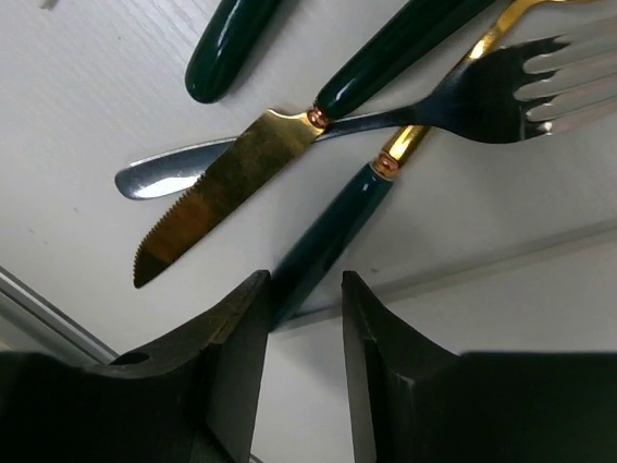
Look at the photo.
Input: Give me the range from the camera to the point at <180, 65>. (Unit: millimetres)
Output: It's roughly 125 mm from the lens.
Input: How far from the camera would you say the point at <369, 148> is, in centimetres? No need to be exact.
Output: The depth is 13 cm.
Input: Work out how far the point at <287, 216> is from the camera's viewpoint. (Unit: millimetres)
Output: About 146 mm.
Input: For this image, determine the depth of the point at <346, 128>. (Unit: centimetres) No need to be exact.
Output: 12 cm.
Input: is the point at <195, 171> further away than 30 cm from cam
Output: No.
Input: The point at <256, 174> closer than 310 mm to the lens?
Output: Yes.
